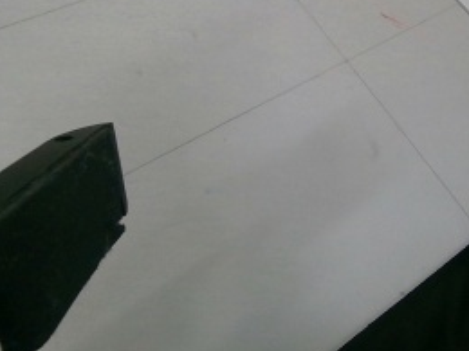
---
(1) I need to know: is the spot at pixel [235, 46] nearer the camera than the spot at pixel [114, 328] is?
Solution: No.
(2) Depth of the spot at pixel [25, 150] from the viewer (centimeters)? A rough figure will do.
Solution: Approximately 17 centimetres.
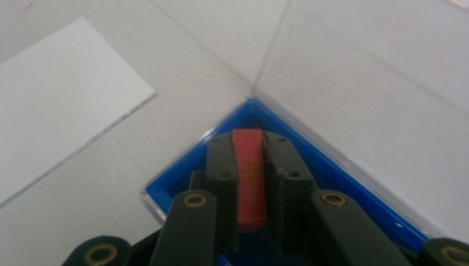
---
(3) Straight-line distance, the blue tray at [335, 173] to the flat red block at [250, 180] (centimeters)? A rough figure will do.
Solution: Approximately 7 centimetres.
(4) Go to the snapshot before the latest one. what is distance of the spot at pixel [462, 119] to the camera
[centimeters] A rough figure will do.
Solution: Approximately 19 centimetres.
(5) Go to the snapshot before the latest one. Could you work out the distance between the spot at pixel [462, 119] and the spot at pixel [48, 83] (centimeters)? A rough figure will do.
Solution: Approximately 20 centimetres.
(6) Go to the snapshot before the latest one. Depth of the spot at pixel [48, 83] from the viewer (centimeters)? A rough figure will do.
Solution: Approximately 18 centimetres.
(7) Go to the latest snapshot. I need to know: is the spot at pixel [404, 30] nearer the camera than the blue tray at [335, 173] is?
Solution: No.
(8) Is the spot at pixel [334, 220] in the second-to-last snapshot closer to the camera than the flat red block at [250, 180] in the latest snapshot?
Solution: No.
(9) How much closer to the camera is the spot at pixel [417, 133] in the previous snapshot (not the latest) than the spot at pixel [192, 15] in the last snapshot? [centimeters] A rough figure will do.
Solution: 4 centimetres.
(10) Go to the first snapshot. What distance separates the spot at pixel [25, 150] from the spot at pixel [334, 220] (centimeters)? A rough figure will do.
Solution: Approximately 13 centimetres.
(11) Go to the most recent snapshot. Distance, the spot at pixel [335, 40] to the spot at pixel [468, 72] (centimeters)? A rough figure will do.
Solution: Approximately 9 centimetres.
